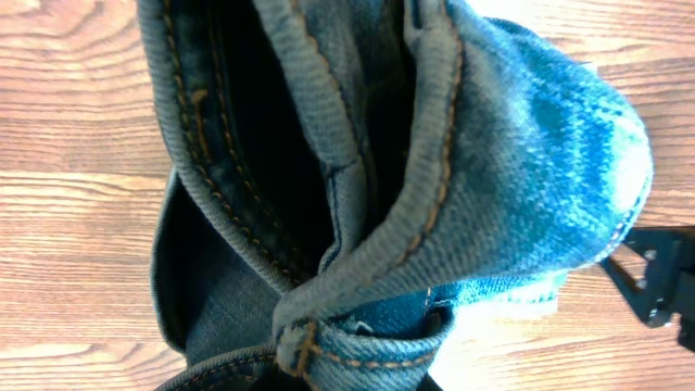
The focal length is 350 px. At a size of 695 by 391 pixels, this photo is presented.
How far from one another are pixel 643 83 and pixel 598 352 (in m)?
0.278

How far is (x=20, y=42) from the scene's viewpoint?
0.239 meters

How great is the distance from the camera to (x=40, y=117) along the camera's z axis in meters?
0.255

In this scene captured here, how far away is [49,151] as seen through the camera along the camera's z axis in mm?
262

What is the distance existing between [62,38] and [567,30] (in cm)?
36.6

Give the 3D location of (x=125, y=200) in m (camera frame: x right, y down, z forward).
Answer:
(-0.178, 0.003, 0.279)

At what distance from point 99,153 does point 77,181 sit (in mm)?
30

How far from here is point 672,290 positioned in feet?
0.719

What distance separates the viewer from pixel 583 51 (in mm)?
273

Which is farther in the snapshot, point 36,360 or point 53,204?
point 36,360

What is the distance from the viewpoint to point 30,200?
0.273 metres

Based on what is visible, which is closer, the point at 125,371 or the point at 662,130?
the point at 662,130

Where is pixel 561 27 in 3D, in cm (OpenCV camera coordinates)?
(16.2, -12.9, 26.6)

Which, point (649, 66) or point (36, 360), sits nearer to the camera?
point (649, 66)

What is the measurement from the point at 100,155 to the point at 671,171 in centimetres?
48.2

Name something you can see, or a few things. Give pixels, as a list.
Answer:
- jeans (436,163)

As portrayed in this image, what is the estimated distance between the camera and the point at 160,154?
270 millimetres

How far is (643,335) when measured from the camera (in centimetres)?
37.4
